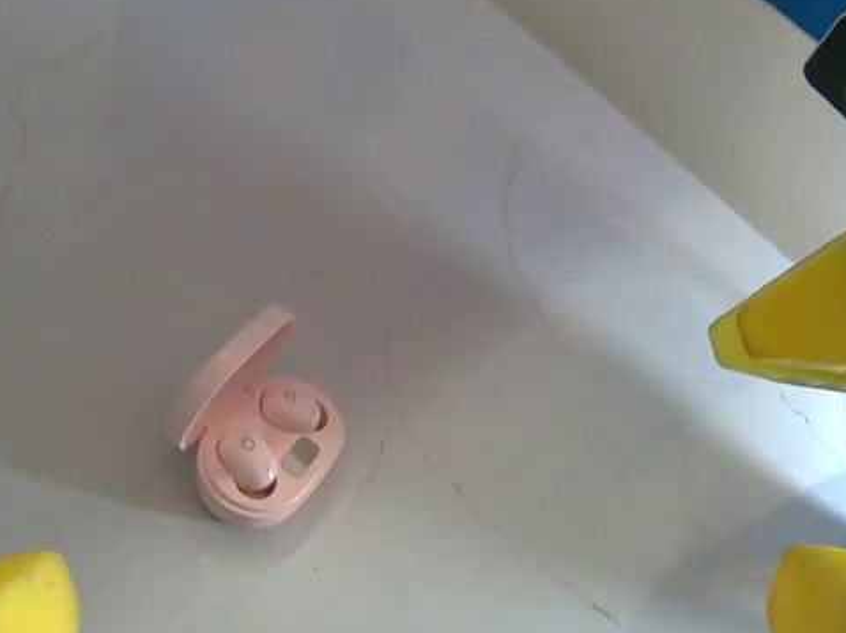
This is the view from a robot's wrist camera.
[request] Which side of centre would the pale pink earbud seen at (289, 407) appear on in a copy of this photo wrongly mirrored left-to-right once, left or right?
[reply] right
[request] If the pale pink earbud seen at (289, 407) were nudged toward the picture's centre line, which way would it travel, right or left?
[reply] right
